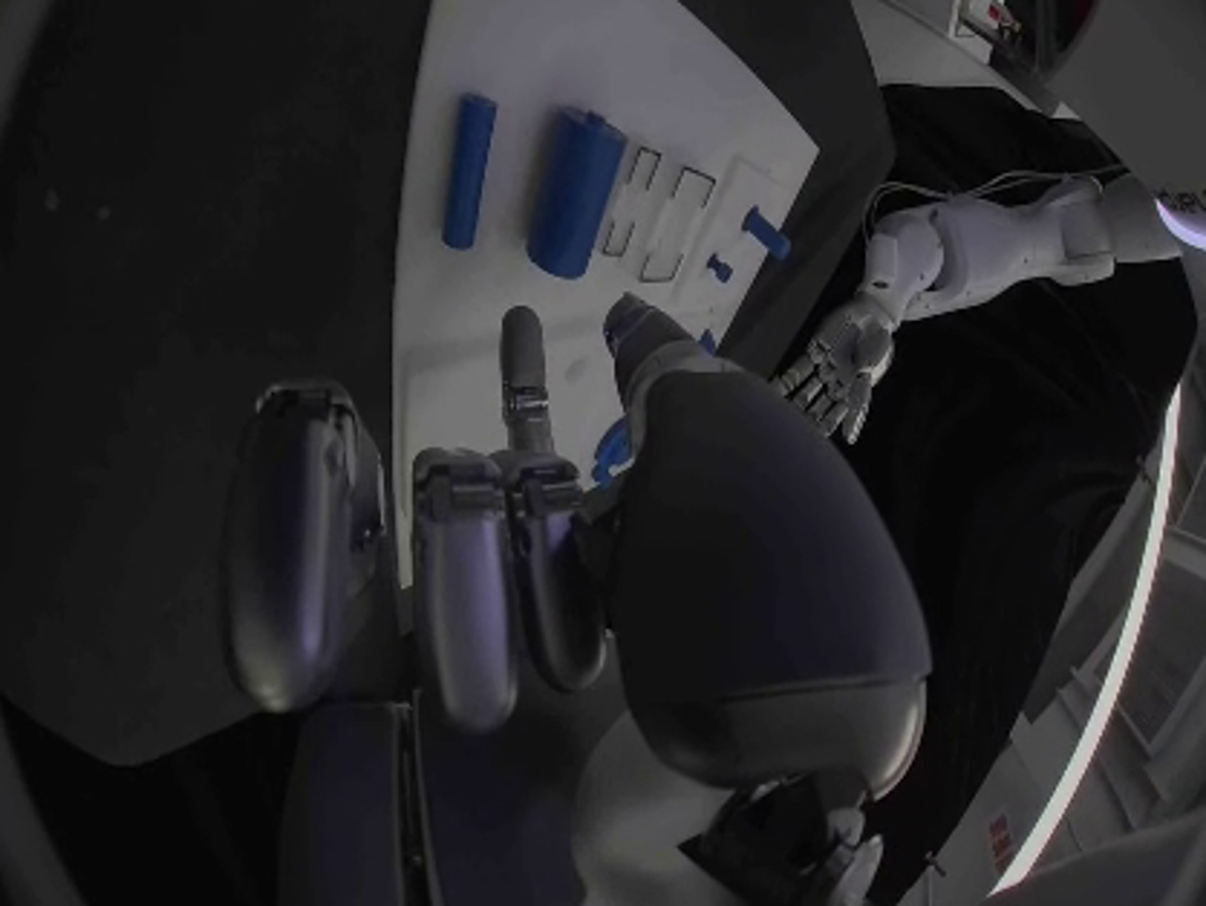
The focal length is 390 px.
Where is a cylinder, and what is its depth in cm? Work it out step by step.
Location: (575, 191)
Opposite edges: (540, 186), (608, 203)
Size in the image = sqrt((608 - 540)^2 + (203 - 186)^2) = 70 px
Actual size: about 3.1 cm
Depth = focal length * actual size / size in the image = 390 * 3.1 / 70 = 17.3 cm
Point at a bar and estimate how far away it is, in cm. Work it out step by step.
Location: (465, 165)
Opposite edges: (455, 246), (479, 95)
Size in the image = sqrt((479 - 455)^2 + (246 - 95)^2) = 153 px
Actual size: about 5.1 cm
Depth = focal length * actual size / size in the image = 390 * 5.1 / 153 = 13.0 cm
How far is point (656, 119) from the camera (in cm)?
19.5
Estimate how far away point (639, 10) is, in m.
0.146
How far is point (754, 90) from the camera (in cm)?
22.9
